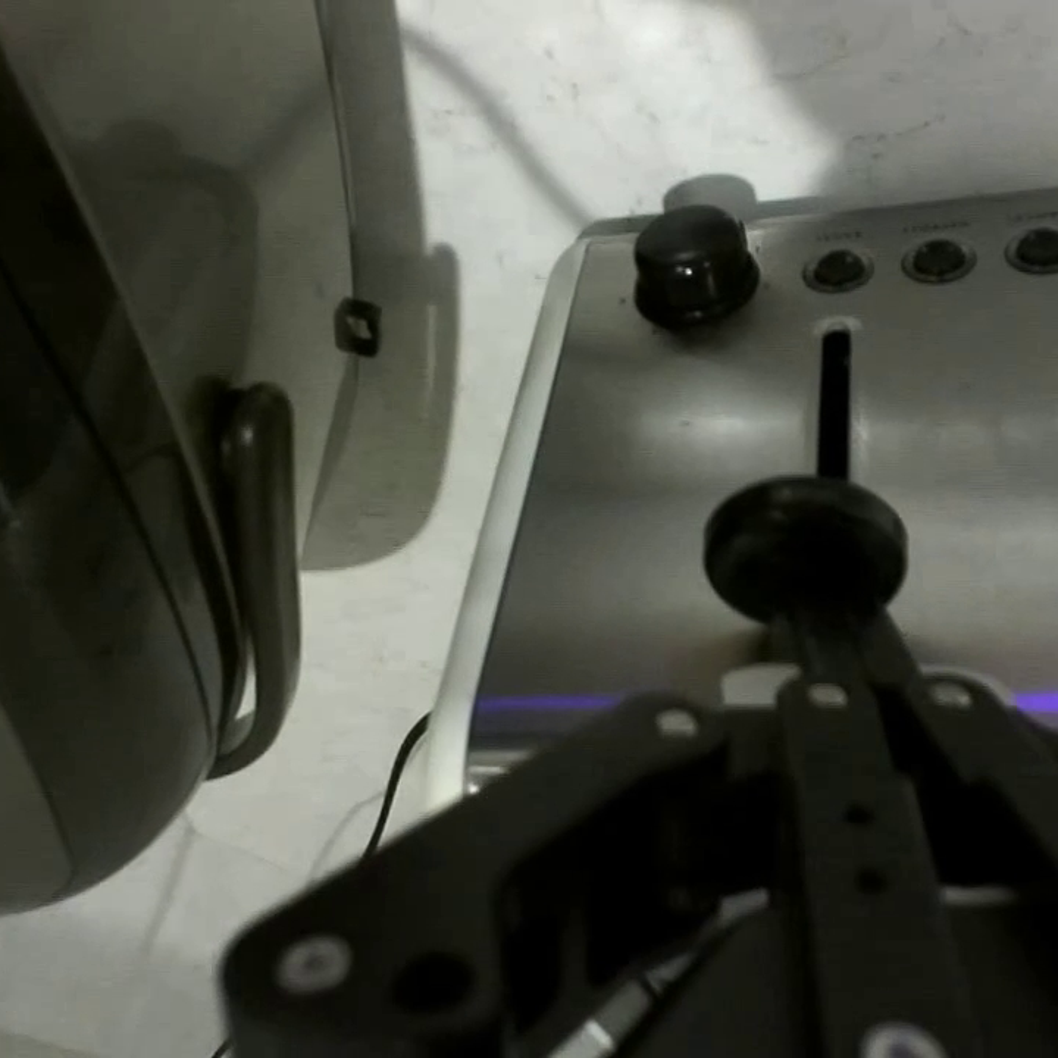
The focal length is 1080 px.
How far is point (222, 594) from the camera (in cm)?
22.5
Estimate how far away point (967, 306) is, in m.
0.23
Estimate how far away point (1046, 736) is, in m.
0.13
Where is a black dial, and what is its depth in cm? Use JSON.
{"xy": [692, 266], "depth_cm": 23.7}
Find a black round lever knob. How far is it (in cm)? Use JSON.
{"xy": [805, 542], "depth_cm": 16.5}
